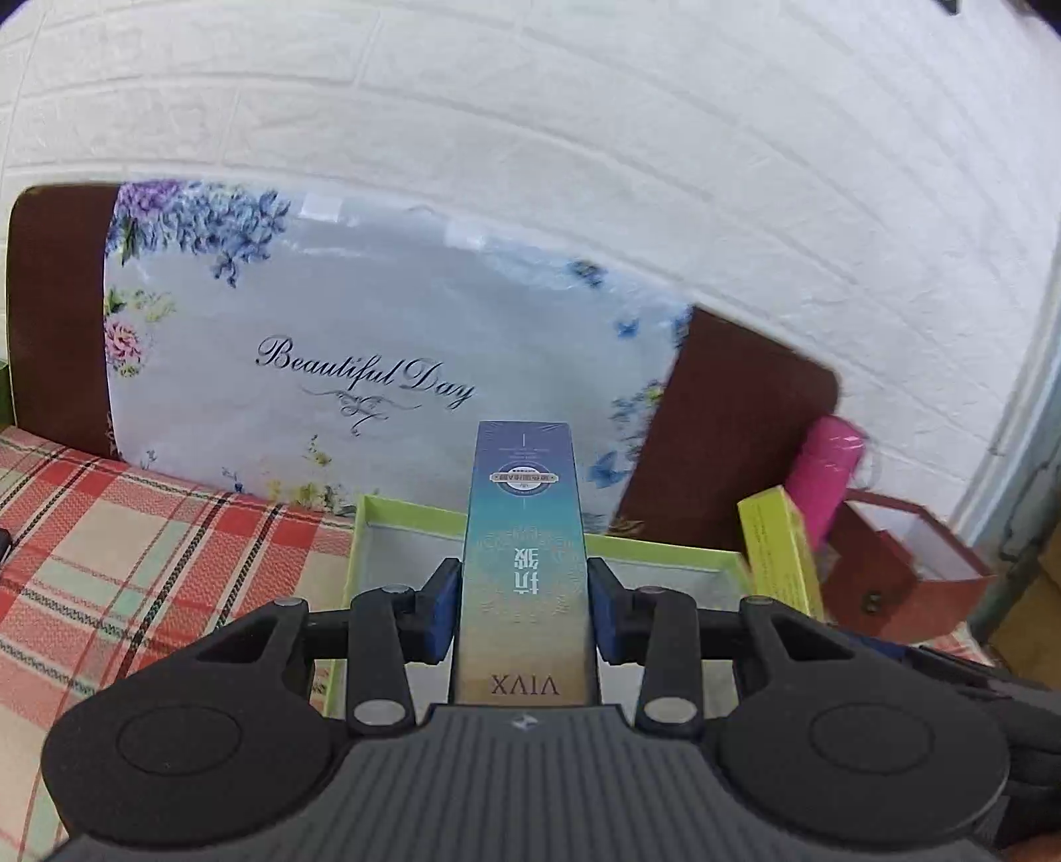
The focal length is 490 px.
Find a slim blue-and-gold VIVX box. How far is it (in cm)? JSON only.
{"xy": [524, 644], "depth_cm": 11.4}
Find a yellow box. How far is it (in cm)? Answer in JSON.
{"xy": [771, 522], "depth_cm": 17.2}
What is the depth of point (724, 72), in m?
0.294
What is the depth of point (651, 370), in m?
0.393
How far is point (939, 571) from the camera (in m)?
0.517
